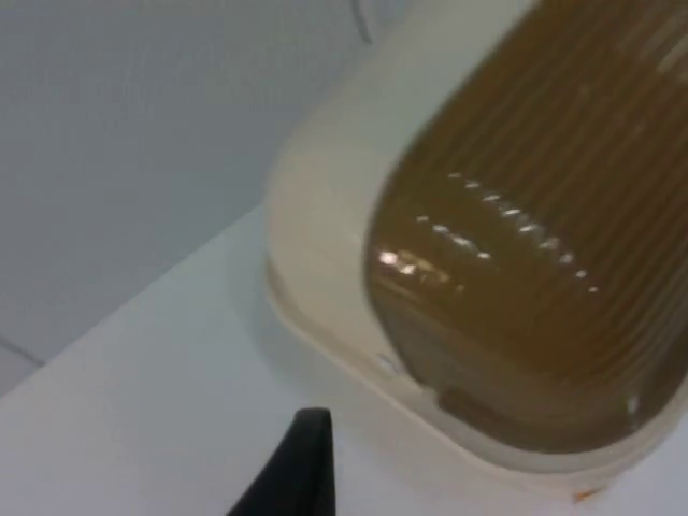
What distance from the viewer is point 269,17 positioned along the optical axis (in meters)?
0.506

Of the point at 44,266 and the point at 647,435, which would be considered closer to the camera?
the point at 647,435

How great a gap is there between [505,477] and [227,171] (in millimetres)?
384

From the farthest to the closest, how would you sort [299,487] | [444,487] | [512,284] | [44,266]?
[44,266] → [444,487] → [512,284] → [299,487]

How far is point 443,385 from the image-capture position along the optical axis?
12.57 inches

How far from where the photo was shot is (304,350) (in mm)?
517

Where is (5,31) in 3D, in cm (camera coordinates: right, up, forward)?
(-21.4, 14.9, 41.4)

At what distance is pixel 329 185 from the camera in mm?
305

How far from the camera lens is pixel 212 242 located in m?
0.615

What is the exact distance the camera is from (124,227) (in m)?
0.566

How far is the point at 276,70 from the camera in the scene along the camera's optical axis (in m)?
0.542

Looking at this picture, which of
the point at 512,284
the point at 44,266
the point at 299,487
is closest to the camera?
the point at 299,487

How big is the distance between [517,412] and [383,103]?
15.4cm

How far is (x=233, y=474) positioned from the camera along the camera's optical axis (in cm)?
48.2

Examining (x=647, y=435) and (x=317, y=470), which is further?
(x=647, y=435)

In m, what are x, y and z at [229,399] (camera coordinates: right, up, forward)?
(-0.093, -0.102, 0.518)

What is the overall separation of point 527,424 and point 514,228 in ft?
0.295

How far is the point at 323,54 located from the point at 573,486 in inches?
15.77

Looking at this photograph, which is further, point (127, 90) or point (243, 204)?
point (243, 204)

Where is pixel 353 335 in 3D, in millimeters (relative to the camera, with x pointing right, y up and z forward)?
(3, -35, 346)

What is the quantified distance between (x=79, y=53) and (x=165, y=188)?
0.140m

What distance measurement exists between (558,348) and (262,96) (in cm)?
35.5

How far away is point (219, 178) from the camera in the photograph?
1.926 ft
